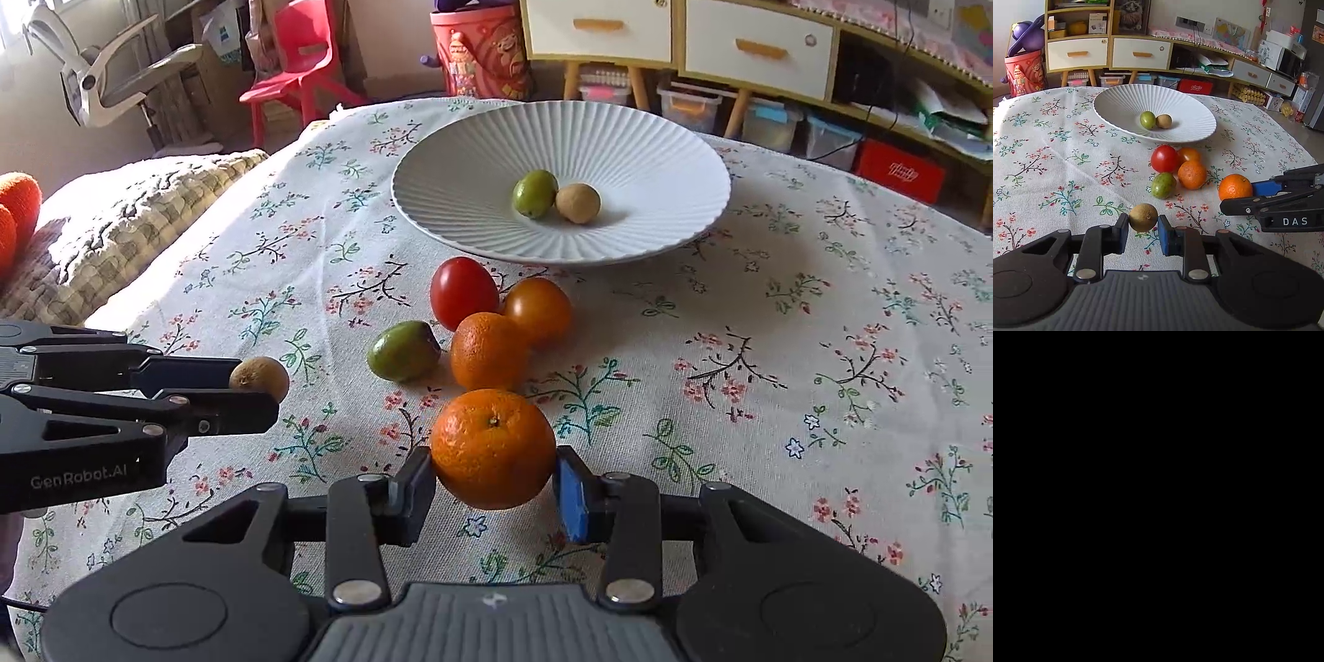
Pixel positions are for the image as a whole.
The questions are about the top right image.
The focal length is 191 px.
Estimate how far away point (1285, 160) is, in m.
0.326
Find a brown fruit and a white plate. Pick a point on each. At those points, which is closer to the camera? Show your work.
Brown fruit: pixel (1143, 217), depth ≈ 14.6 cm
White plate: pixel (1123, 102), depth ≈ 33.1 cm
Comparison: 14.6 < 33.1
Closer: brown fruit
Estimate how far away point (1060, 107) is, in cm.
33.6
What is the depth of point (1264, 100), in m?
1.445
